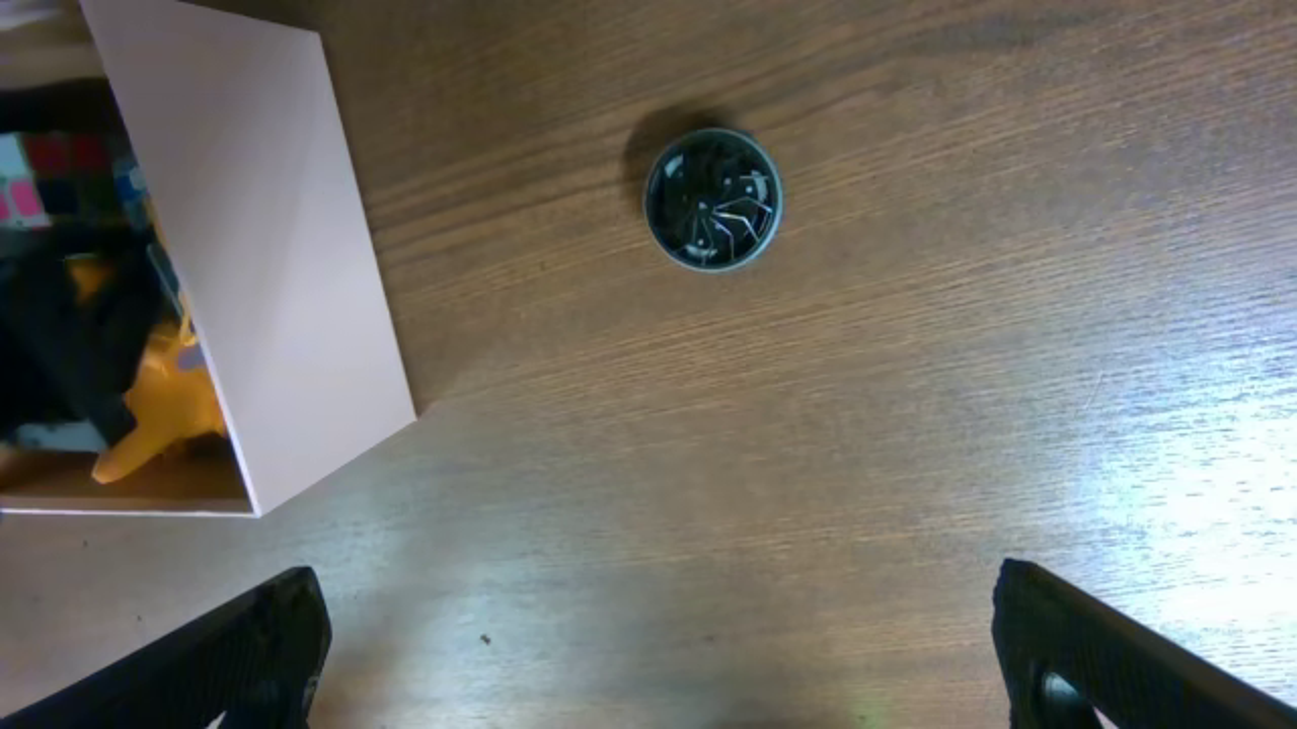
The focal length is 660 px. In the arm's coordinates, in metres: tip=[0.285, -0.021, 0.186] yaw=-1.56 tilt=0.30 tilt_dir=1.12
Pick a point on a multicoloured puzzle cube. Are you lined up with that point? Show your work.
Multicoloured puzzle cube: at (55, 165)
Spot straight below the gripper: (772, 312)
Error right in the picture ~ -0.326 m
Error up in the picture ~ 0.061 m
Picture right, in the arm's axes = (cos(yaw), sin(yaw)) = (cos(-1.56), sin(-1.56)) = (0.011, -1.000)
Picture up, in the arm's axes = (-sin(yaw), cos(yaw)) = (1.000, 0.011)
Move = error right * picture right + error up * picture up = -0.326 * (0.011, -1.000) + 0.061 * (1.000, 0.011) = (0.057, 0.327) m
Target = tip + move = (0.285, -0.021) + (0.057, 0.327) = (0.342, 0.306) m
Distance to move = sqrt(0.057**2 + 0.327**2) = 0.332 m
Lined up (within 0.02 m)? 0.332 >= 0.02, so no
